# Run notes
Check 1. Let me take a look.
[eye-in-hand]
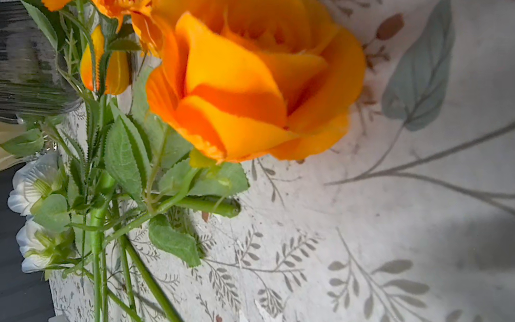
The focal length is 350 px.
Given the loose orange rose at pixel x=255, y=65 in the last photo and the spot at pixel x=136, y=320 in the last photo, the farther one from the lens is the spot at pixel x=136, y=320 in the last photo.
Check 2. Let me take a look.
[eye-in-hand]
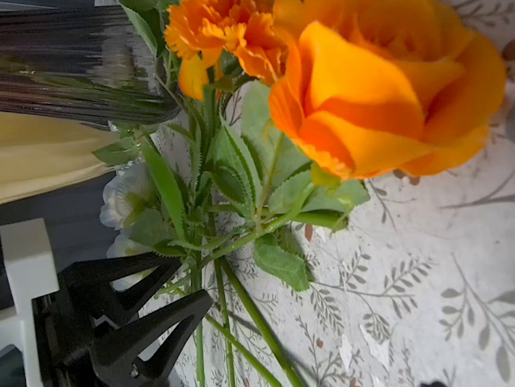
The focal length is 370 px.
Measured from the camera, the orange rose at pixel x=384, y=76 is 88 mm away.
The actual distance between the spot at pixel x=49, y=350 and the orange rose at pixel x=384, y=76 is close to 246 mm.
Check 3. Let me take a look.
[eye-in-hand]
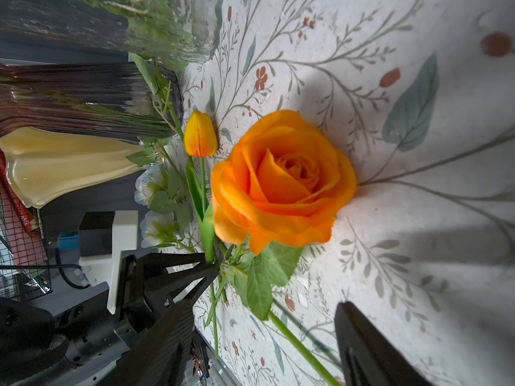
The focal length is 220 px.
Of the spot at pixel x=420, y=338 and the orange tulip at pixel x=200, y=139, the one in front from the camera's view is the spot at pixel x=420, y=338.
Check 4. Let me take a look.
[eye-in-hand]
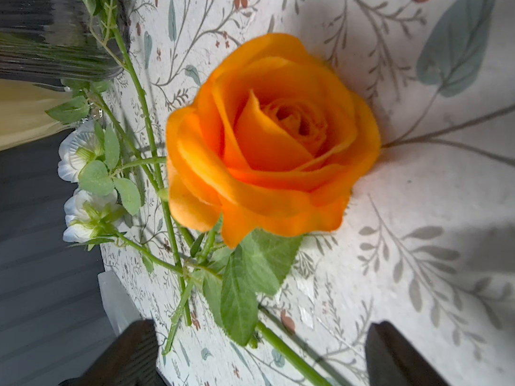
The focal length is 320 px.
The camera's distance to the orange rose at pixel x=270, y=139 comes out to 95 mm.
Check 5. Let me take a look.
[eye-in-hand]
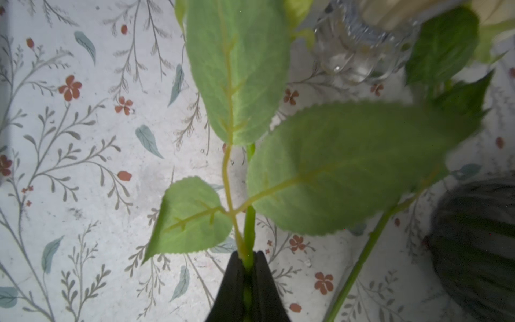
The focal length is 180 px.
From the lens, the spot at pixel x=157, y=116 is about 148 mm away.
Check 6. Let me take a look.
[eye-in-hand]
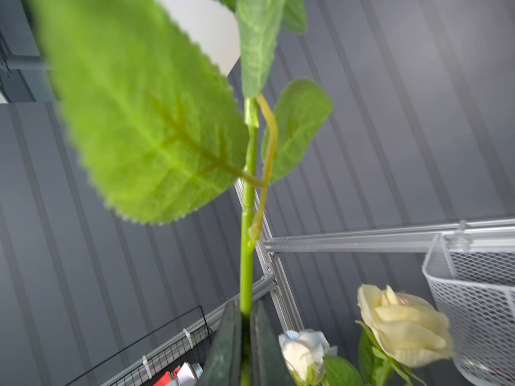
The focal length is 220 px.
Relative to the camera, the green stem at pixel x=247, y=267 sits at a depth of 87 mm.
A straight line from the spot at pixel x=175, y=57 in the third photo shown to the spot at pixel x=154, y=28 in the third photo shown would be 32 mm long.
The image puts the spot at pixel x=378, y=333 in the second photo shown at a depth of 166 mm.
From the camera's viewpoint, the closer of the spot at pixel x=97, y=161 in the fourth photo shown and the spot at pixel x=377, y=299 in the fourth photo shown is the spot at pixel x=377, y=299 in the fourth photo shown.
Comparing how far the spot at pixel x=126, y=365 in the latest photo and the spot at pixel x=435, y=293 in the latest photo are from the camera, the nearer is the spot at pixel x=435, y=293 in the latest photo.
